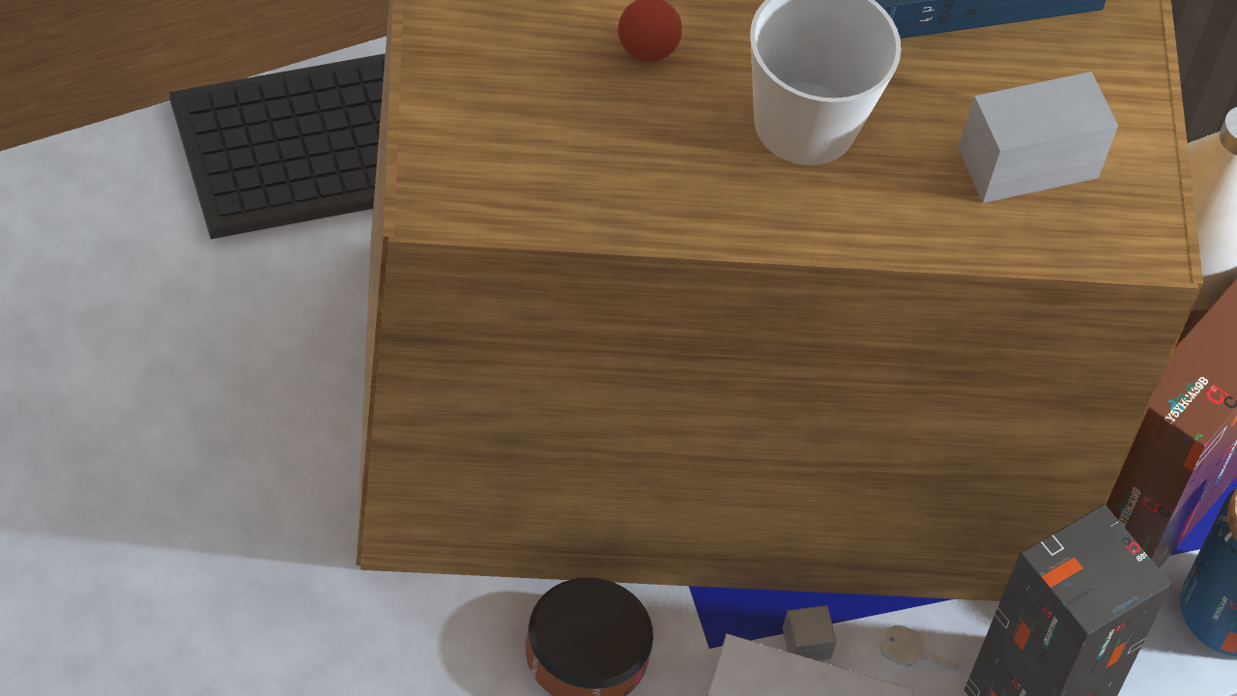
Prompt: How far apart, point to point, are the cup at column 819, row 73 and the key at column 910, row 649 (feet)?
Response: Approx. 1.5 ft.

Prompt: Tell me the distance from the camera to the box at column 1072, row 614. I need it in feet.
Response: Approx. 7.2 ft.

Prompt: Where along the depth axis is the block at column 810, row 632, counting from the camera (feet)?
Response: Approx. 7.7 ft.

